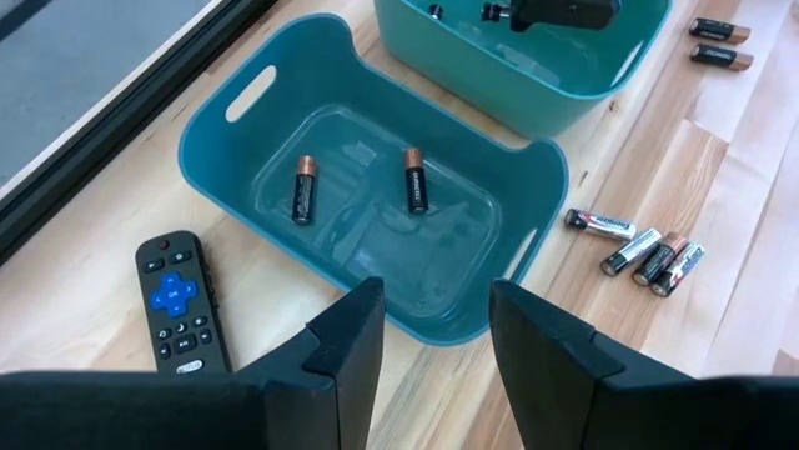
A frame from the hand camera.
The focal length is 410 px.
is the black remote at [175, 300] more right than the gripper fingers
Nope.

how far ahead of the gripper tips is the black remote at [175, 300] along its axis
About 0.125 metres.

